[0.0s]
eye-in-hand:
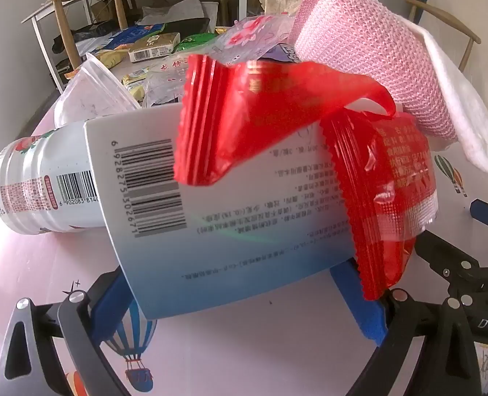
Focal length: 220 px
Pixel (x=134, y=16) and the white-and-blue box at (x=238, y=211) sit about 1922 mm from each other.
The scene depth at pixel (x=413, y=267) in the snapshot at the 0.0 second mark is 154 mm.
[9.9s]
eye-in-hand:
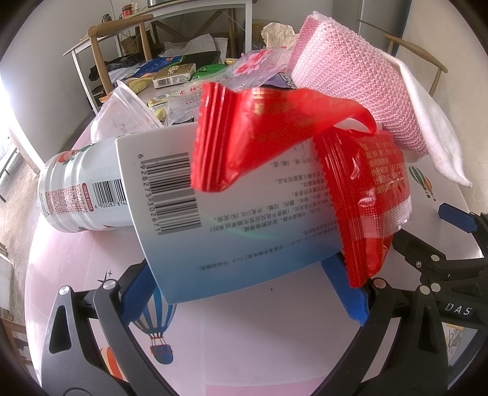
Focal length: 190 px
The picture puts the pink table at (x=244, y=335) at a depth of 122 mm.
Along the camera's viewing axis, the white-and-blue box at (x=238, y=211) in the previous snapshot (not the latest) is 80 mm out.
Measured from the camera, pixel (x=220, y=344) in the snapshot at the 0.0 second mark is 132 mm away.
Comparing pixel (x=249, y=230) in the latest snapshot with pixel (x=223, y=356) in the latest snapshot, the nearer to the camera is pixel (x=249, y=230) in the latest snapshot.
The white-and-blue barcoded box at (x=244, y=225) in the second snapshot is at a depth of 75 mm.
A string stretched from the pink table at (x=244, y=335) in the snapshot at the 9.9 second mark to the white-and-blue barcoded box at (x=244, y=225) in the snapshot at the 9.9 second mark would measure 112 mm.
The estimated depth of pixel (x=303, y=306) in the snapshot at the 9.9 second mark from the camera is 133 mm.
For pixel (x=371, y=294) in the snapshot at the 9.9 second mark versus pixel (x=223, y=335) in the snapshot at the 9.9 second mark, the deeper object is pixel (x=223, y=335) in the snapshot at the 9.9 second mark.
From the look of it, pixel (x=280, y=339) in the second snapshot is 118 mm from the camera.
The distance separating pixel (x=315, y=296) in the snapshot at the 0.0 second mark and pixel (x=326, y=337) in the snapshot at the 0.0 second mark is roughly 34 mm.
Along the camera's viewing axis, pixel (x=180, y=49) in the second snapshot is 1113 mm out.
